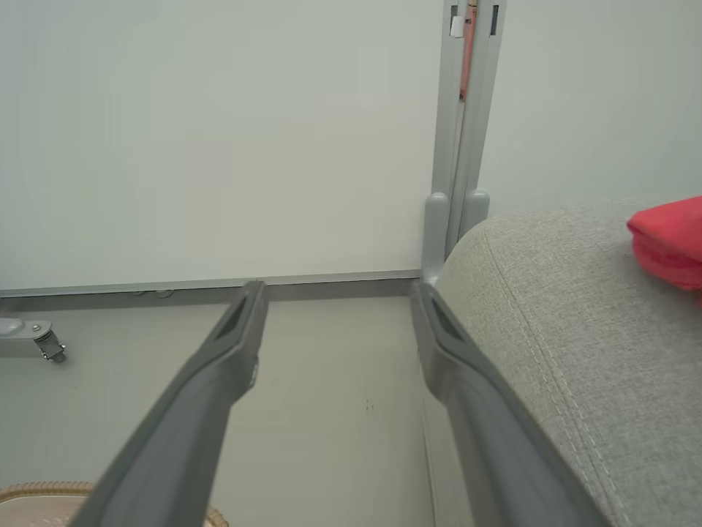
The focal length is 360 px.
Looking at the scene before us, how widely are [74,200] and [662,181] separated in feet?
3.349

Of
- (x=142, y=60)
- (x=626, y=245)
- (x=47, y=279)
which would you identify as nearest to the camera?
(x=626, y=245)

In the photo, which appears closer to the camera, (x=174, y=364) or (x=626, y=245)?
(x=626, y=245)

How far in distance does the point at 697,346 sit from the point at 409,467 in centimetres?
38.5

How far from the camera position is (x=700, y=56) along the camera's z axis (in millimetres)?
513

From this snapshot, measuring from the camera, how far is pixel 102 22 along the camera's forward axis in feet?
1.530

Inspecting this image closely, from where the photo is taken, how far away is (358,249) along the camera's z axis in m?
0.684

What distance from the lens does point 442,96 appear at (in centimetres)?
54.3

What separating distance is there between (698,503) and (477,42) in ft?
1.783

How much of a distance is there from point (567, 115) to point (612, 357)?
49.3 cm

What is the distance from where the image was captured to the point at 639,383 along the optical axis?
0.178 m

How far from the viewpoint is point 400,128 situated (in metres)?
0.565

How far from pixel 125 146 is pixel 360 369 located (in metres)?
0.540

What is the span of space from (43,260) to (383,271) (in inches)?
27.36

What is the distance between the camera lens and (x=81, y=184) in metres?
0.595

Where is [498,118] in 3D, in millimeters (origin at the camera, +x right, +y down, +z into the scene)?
(223, -220, 559)

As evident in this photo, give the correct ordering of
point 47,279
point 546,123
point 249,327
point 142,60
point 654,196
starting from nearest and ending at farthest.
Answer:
1. point 249,327
2. point 654,196
3. point 142,60
4. point 546,123
5. point 47,279

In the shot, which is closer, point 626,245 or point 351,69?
point 626,245

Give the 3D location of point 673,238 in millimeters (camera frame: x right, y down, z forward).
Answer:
(162, -13, 187)

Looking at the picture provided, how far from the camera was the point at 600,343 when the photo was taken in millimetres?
202

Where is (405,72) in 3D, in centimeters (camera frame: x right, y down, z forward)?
(7.8, -27.5, 52.2)

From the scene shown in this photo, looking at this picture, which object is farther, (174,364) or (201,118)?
(174,364)

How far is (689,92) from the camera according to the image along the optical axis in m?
0.539
